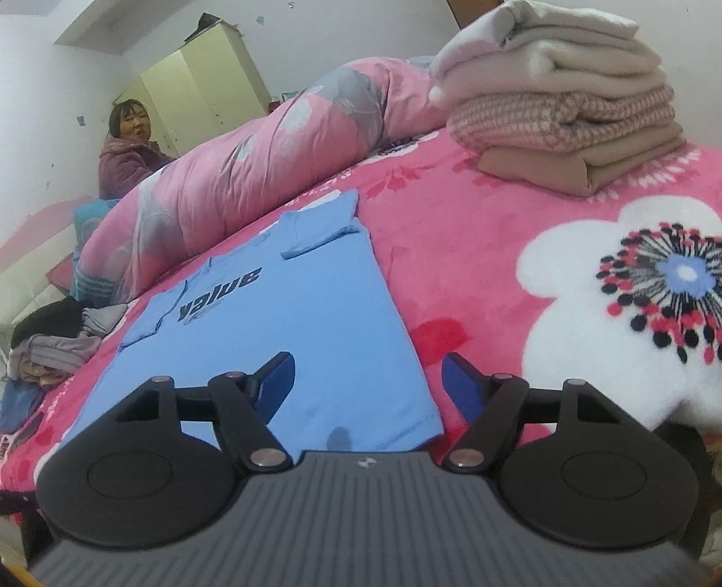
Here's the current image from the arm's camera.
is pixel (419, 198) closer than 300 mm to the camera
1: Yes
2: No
2: No
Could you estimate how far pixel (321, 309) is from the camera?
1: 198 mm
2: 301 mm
2: 301 mm
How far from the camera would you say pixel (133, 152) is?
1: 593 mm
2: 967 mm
2: 967 mm
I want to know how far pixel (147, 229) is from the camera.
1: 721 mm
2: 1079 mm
1: 721 mm
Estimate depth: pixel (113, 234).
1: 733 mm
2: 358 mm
1: 733 mm
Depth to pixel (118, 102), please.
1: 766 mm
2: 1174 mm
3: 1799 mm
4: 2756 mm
3: 1799 mm
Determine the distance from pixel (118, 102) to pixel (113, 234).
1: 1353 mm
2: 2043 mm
2: 2043 mm
